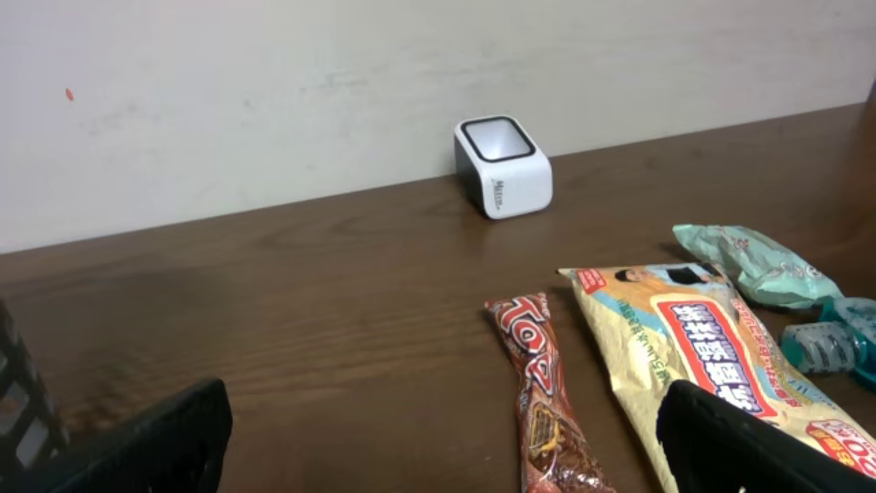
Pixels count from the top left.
| shift to point the gripper at the red snack packet (cm; positive means right and down) | 6.4, 13.6 |
| the red snack packet distance along gripper axis (cm) | 8.9 |
